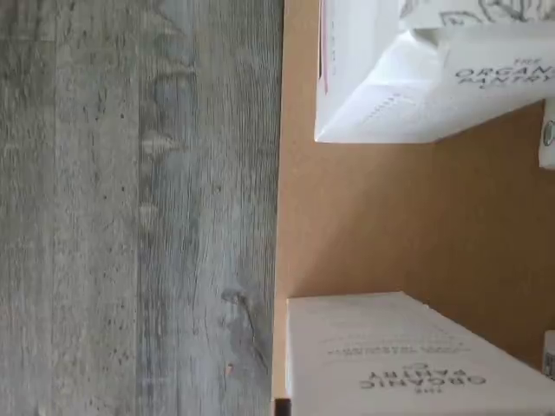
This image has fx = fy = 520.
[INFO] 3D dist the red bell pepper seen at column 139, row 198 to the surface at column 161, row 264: not in the image
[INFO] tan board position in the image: column 364, row 225
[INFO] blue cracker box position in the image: no blue cracker box in this image
